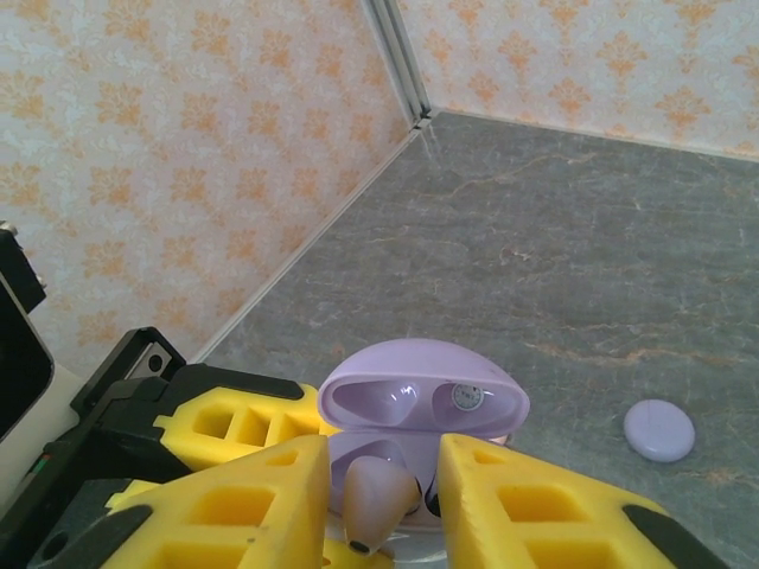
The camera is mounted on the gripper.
L/R of the lilac puck at (659, 429) w.r.t. gripper - Right.
lateral and vertical fingertip move to the case lid at (423, 397) - Right 8 millimeters, up 4 millimeters.
distance from fingertips to the lilac earbud at (380, 498) - 9 millimeters.
camera range to the lilac puck at (659, 429) - 365 millimeters.
